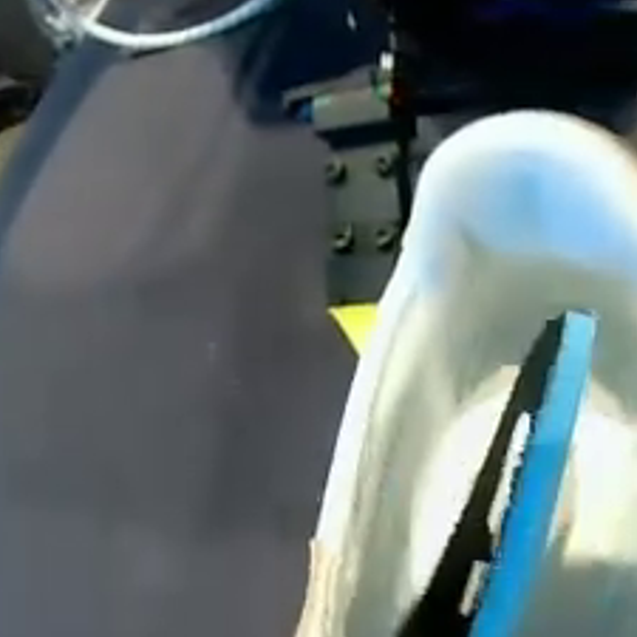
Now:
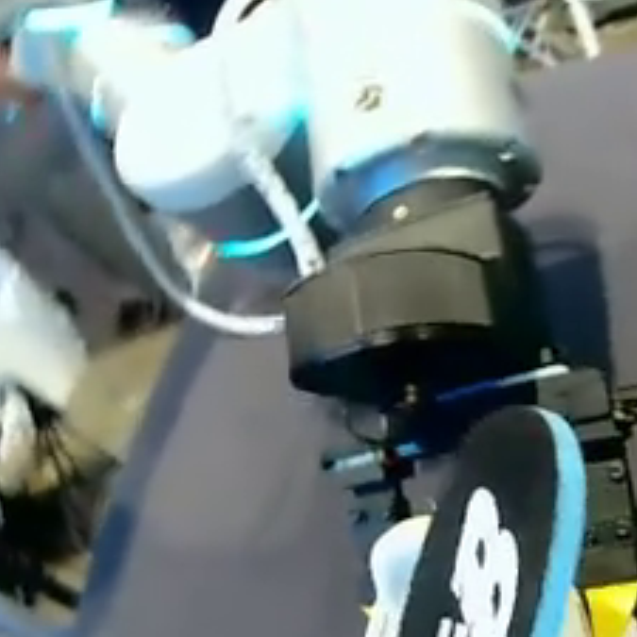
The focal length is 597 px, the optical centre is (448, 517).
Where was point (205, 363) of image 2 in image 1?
[95, 88]
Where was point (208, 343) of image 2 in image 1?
[101, 69]
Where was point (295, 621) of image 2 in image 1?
[203, 363]
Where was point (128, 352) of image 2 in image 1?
out of view
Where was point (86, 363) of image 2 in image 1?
out of view
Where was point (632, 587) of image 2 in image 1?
out of view
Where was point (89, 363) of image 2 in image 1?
out of view
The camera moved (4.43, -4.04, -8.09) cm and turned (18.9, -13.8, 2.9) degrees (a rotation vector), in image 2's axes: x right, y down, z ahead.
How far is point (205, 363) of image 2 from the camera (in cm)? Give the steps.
Match in image 1: (95, 88)
Lens distortion: too large to triangulate
Depth ≈ 52.6 cm
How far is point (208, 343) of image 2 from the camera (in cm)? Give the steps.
Match in image 1: (101, 69)
Lens distortion: too large to triangulate
Depth ≈ 54.0 cm
